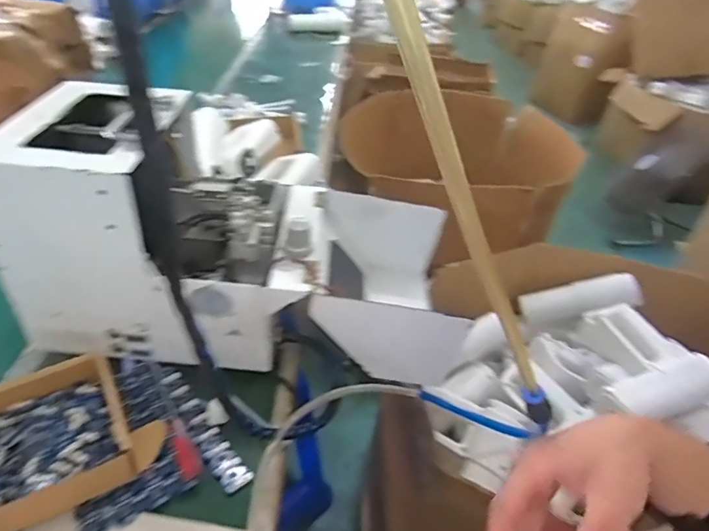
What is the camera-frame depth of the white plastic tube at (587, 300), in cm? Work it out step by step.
Edge pixels: (520, 316), (640, 286)
Real size parallel to the image plane ≈ 24.6 cm
Size in the image = √((640 - 520)² + (316 - 286)²) = 124 px
Focal length ≈ 490 px
Depth = focal length × real size / size in the image = 490 × 24.6 / 124 = 97.2 cm
